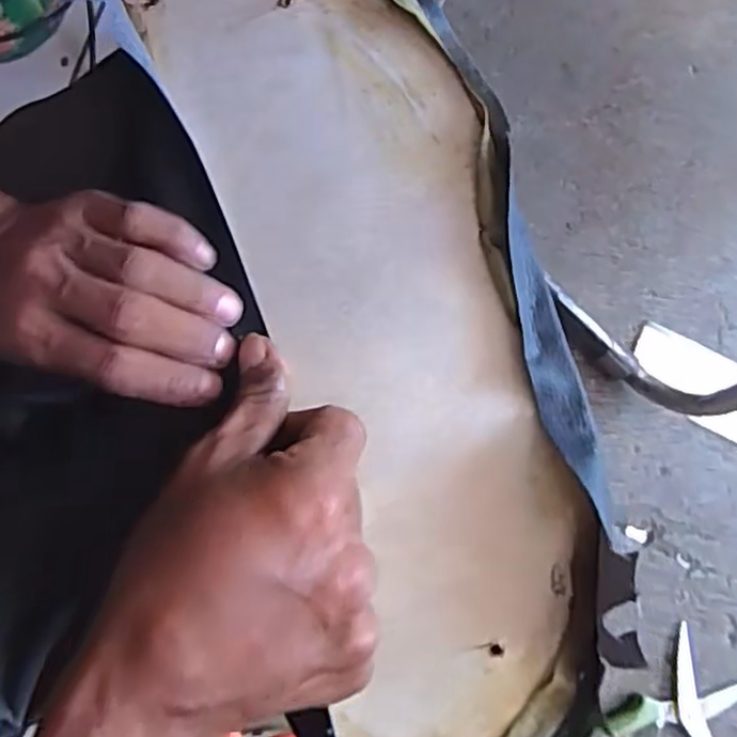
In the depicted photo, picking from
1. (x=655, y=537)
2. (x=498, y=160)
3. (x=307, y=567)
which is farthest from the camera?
(x=655, y=537)

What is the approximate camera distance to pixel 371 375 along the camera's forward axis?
318 mm

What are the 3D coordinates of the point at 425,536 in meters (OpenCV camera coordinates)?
(0.022, 0.065, 0.319)

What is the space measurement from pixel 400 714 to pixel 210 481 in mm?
139

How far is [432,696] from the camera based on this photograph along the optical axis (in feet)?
1.087

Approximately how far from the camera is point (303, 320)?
318mm

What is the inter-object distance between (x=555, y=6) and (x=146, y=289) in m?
0.683

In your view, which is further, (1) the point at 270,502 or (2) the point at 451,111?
(2) the point at 451,111

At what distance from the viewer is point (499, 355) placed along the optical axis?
0.316 meters

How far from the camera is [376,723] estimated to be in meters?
0.333

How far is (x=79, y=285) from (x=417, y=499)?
16.5 centimetres

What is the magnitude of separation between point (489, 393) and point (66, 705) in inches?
7.38

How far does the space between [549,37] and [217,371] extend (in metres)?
0.638

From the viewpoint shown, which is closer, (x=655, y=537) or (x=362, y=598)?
(x=362, y=598)

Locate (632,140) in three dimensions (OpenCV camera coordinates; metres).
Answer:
(0.286, -0.250, 0.762)

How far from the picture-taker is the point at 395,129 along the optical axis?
1.050ft

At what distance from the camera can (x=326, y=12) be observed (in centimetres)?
32.5

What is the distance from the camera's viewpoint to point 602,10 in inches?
30.39

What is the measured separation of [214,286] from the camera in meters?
0.310

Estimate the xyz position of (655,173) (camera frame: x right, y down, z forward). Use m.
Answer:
(0.305, -0.211, 0.759)

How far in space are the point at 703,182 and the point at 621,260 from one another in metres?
0.132

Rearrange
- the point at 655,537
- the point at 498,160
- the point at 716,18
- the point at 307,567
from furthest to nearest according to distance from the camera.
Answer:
the point at 716,18, the point at 655,537, the point at 498,160, the point at 307,567

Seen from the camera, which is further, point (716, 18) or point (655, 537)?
point (716, 18)
